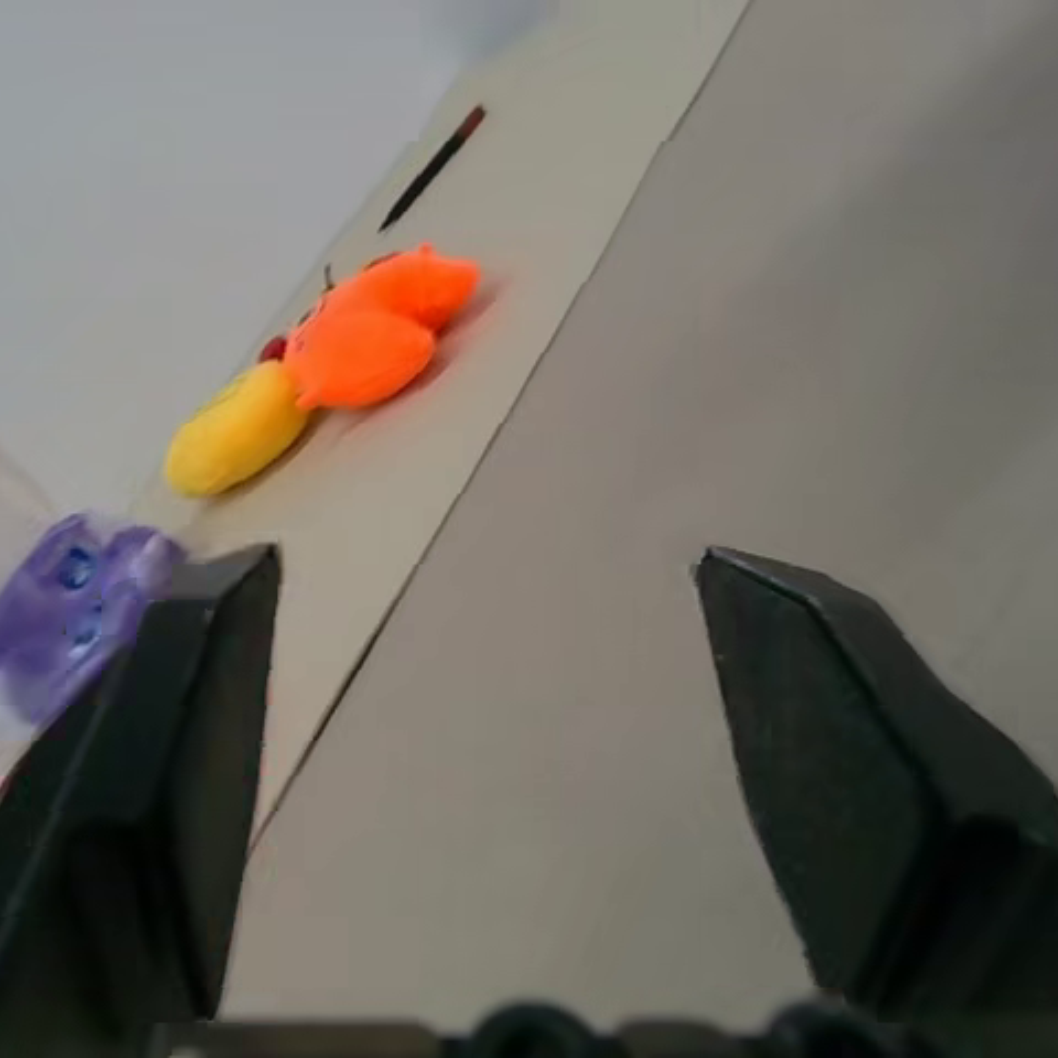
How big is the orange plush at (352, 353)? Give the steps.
Physical span ~ 10.6 cm
Endpoints: (300, 406), (448, 258)
Span in the image = sqrt((448 - 300)**2 + (406 - 258)**2) = 209 px
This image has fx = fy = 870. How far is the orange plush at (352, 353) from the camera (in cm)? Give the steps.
Distance from the camera = focal length * physical span / span in the image = 870 * 10.6 / 209 = 44.1 cm
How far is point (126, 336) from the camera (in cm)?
66.8
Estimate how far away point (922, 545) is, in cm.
16.5
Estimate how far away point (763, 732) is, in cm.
8.6
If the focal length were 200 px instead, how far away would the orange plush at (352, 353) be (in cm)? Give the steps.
Distance from the camera = focal length * physical span / span in the image = 200 * 10.6 / 209 = 10.1 cm
